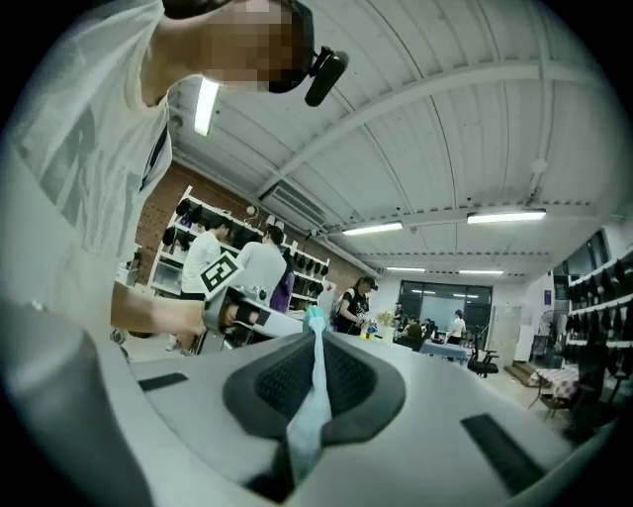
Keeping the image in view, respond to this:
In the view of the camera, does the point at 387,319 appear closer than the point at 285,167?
Yes

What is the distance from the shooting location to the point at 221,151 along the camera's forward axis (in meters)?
2.042

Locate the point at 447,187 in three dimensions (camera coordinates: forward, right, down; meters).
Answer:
(1.642, 1.845, -1.012)

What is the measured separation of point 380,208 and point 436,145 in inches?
60.07

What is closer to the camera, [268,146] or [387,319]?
[387,319]

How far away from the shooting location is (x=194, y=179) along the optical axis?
7.168ft

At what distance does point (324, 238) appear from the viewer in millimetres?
3951

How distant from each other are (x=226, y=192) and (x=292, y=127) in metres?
1.937

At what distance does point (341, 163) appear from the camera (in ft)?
6.406

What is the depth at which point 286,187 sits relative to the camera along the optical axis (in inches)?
101.21

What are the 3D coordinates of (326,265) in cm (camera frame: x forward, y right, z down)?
(346.8, 17.6, 18.8)

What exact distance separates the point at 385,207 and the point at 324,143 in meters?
1.666

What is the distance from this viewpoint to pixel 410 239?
3343mm

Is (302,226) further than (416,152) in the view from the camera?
Yes

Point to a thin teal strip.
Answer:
(314, 396)

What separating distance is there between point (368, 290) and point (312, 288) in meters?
1.674

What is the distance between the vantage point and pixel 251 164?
232.0 centimetres

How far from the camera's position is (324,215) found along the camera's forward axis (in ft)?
10.827
